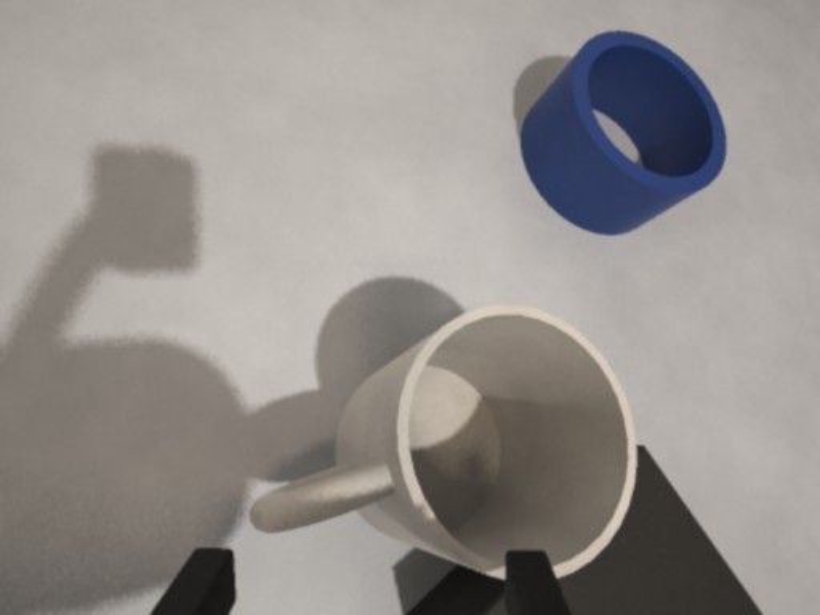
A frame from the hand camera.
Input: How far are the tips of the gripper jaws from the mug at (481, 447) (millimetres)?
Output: around 114 mm
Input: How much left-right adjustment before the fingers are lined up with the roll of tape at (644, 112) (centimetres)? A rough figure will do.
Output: 14 cm right
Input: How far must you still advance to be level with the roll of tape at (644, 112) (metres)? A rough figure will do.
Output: around 0.21 m
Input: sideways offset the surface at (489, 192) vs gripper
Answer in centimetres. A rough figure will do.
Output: 5 cm right
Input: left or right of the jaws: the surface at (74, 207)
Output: left
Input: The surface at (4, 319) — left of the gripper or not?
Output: yes
